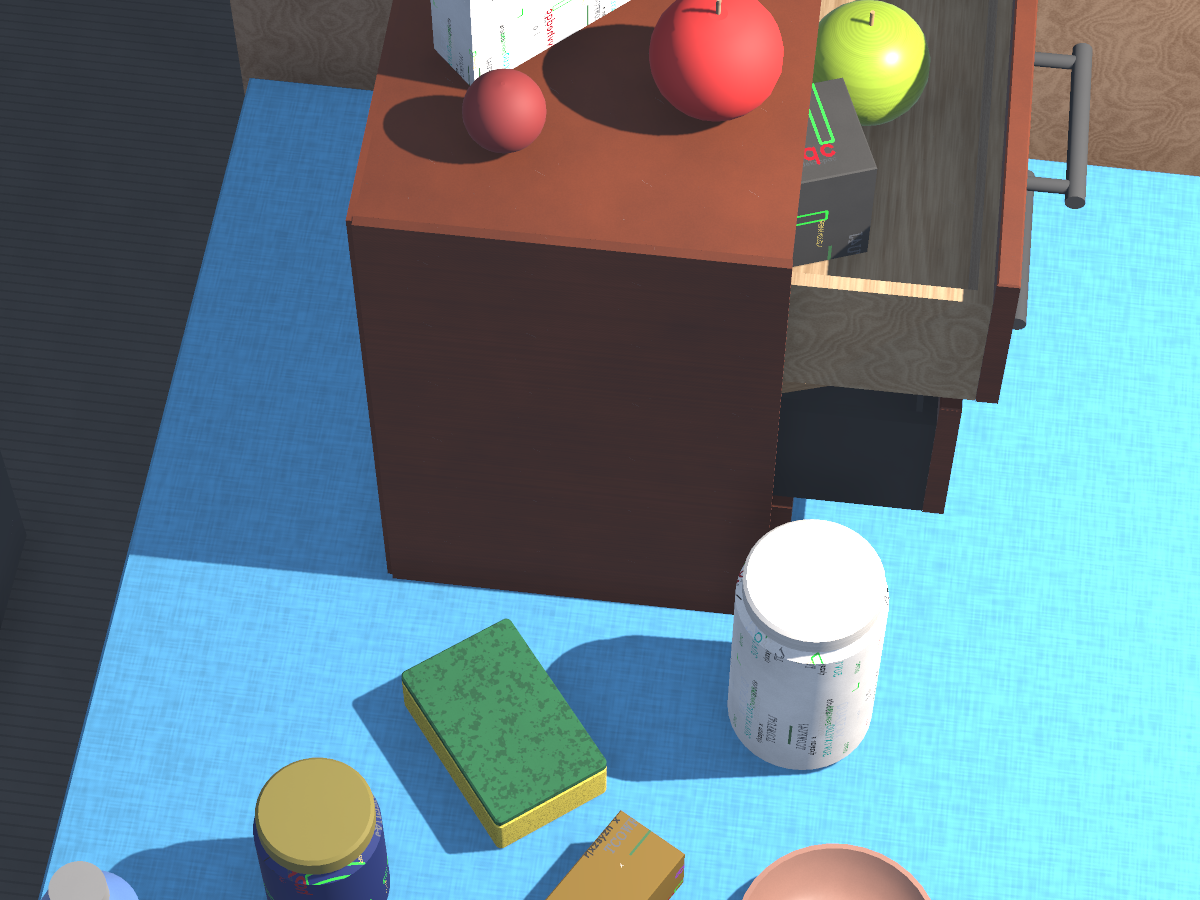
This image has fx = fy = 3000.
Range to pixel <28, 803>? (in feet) About 8.1 ft from the camera.
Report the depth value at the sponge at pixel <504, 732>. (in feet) Looks like 5.6 ft.
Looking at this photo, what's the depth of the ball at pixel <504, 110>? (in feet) Around 4.9 ft.
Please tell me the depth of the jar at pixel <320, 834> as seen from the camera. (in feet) The depth is 5.2 ft.
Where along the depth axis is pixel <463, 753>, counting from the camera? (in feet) Estimated at 5.6 ft.
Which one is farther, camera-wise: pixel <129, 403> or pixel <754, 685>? Pixel <129, 403> is further.
